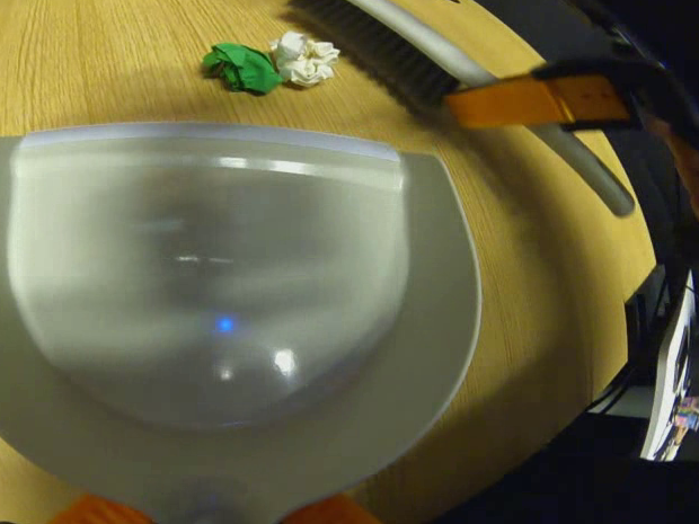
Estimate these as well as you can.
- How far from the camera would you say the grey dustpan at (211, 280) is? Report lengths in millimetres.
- Roughly 139 mm
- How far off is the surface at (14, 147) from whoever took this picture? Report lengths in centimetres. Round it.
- Roughly 10 cm
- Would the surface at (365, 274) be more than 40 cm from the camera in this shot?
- No
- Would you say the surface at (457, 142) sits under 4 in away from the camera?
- No
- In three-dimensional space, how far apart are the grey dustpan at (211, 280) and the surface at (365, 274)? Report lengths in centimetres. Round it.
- Roughly 7 cm
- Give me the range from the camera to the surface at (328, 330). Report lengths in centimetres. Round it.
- Roughly 15 cm
